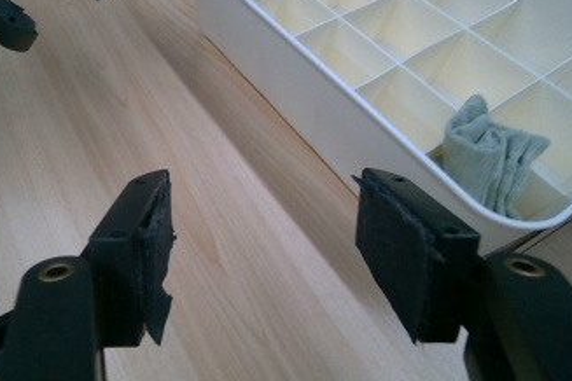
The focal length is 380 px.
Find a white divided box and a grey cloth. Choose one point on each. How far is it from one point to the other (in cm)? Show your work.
White divided box: at (366, 42), depth ≈ 25.4 cm
Grey cloth: at (490, 151), depth ≈ 18.3 cm
Gap across the image ≈ 8.5 cm
Depth gap = 25.4 - 18.3 = 7.1 cm
Total distance = sqrt(gap across the image^2 + depth gap^2) = sqrt(8.5^2 + 7.1^2) = 11.1 cm
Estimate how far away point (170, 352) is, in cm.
20.1
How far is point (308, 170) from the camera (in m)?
0.257
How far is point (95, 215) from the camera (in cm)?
24.3
